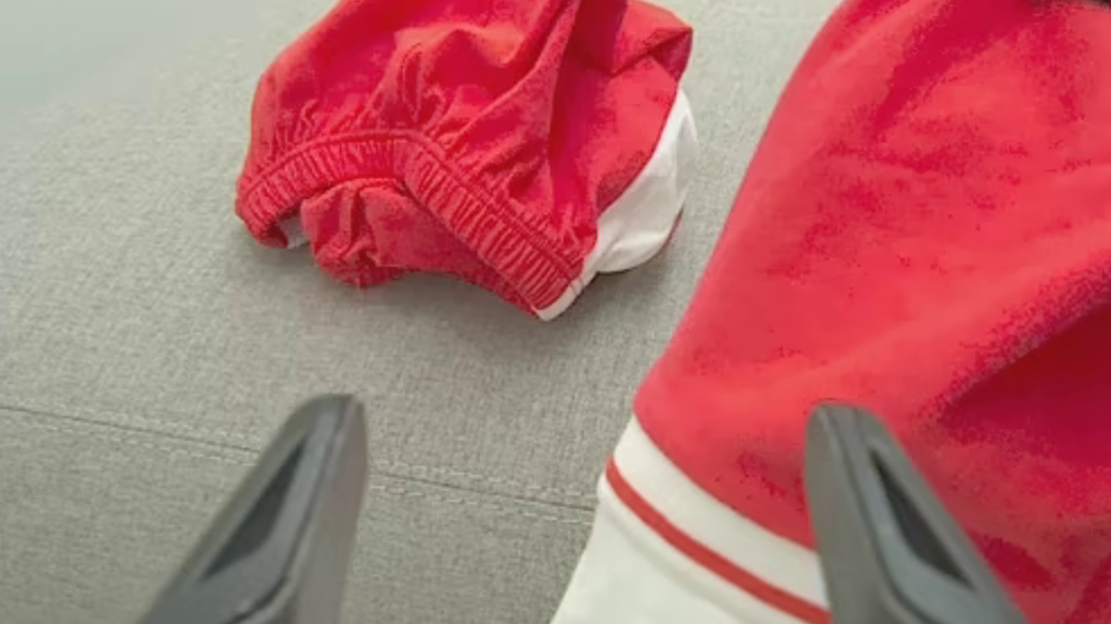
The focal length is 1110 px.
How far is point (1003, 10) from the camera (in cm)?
15.4
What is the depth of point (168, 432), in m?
0.379
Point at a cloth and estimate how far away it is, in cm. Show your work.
Location: (464, 114)
Endpoints: (275, 61), (693, 127)
Span in pixels = √((693 - 275)² + (127 - 61)²) = 423 px
True span ≈ 14.4 cm
Depth = focal length × true span / span in pixels = 1110 × 14.4 / 423 = 37.8 cm
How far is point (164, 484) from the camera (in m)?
0.375
